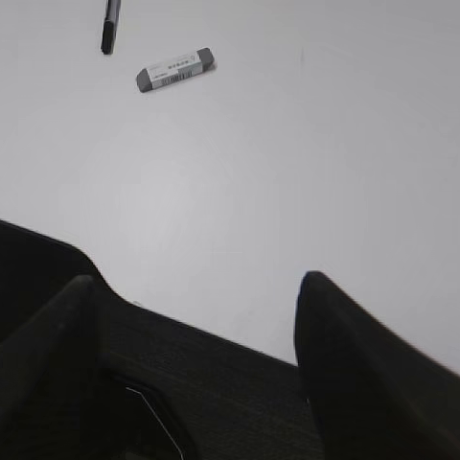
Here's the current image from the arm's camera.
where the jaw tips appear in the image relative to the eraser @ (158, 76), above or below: below
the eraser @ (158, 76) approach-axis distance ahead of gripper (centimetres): 29
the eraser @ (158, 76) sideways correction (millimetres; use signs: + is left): 27
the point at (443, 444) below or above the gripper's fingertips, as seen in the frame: below
